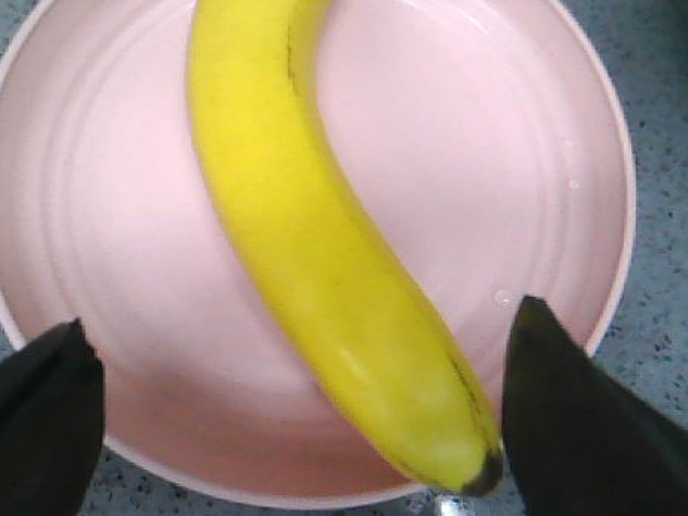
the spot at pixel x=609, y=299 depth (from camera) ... 214 millimeters
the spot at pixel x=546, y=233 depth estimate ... 237 millimeters
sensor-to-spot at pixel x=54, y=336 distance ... 100 millimeters
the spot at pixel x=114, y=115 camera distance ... 240 millimeters
